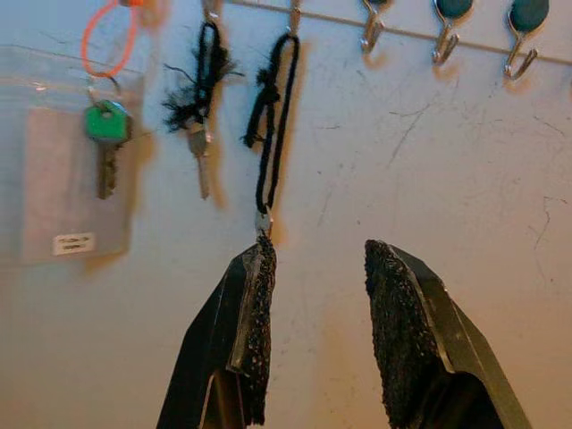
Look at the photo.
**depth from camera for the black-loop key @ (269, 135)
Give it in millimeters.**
about 197mm

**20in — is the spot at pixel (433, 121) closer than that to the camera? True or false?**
true

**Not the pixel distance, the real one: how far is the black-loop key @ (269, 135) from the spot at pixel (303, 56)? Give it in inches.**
about 1.8in

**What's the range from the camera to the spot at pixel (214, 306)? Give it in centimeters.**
about 8.1cm

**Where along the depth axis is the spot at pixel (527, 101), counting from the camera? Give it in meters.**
about 0.203m

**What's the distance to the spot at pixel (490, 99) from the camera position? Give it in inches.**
about 8.0in

